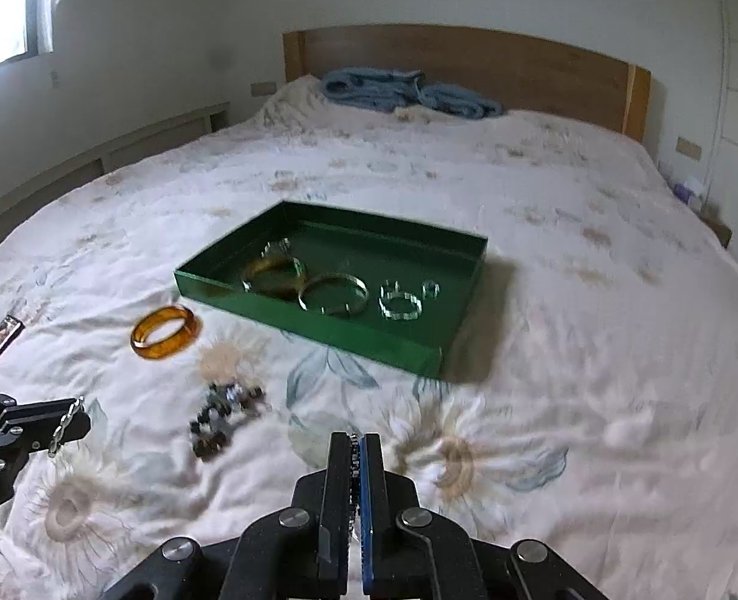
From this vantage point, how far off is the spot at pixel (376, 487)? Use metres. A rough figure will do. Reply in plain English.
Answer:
Seen from the camera, the spot at pixel (376, 487) lies at a depth of 0.09 metres.
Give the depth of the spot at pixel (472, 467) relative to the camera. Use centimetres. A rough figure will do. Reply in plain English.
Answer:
In camera coordinates, the spot at pixel (472, 467) has a depth of 22 centimetres.
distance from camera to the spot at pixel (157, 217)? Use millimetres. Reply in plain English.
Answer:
From the lens, the spot at pixel (157, 217) is about 607 millimetres away.
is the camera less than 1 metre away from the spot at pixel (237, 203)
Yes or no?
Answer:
yes
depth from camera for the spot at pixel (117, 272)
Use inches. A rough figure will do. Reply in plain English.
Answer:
The camera is separated from the spot at pixel (117, 272) by 18 inches.
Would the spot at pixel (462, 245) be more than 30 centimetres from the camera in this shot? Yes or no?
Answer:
yes
